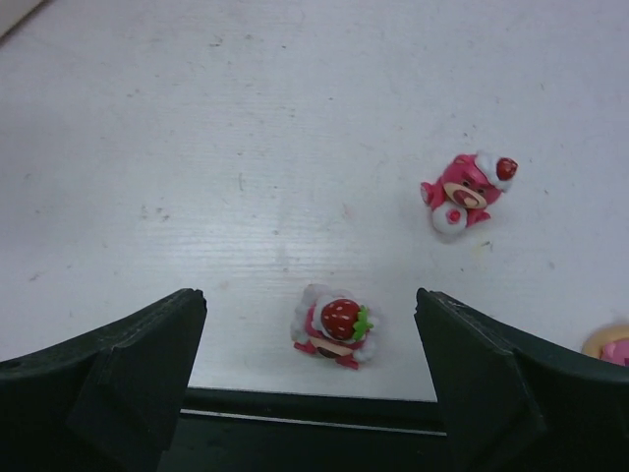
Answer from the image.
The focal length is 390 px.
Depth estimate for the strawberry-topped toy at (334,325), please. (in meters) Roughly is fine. 0.19 m
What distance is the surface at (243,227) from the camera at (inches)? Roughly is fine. 11 in
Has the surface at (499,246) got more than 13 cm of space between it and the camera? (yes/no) Yes
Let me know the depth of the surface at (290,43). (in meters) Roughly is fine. 0.31 m
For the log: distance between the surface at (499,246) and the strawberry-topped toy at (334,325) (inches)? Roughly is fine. 6 in
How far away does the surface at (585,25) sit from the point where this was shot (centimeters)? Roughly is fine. 31 cm
